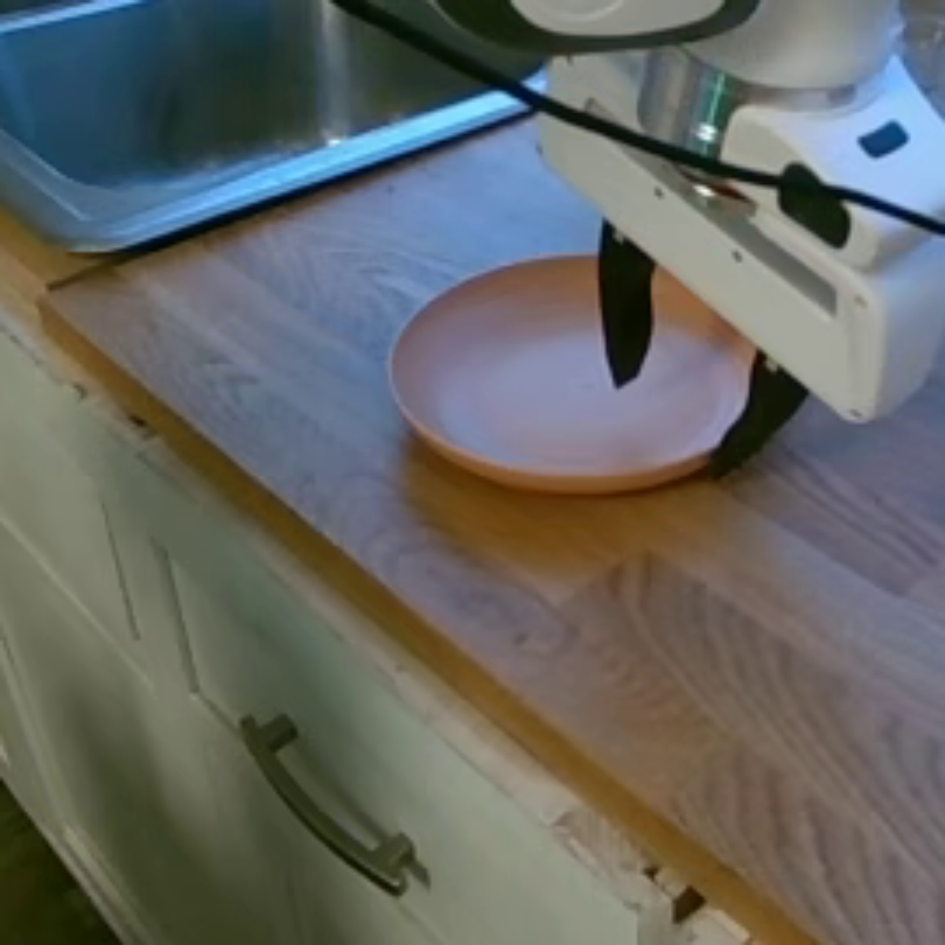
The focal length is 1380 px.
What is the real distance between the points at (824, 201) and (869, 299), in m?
0.04
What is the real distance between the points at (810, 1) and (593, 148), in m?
0.15
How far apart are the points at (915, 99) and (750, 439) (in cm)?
16.5
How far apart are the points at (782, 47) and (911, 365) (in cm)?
12.8
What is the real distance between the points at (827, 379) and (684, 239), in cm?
8.2
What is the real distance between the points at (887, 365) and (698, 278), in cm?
9.7
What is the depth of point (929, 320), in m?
0.49
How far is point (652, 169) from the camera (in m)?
0.55
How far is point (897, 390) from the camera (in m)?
0.50
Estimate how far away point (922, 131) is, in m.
0.48
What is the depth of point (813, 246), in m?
0.48
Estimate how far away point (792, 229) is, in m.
0.48
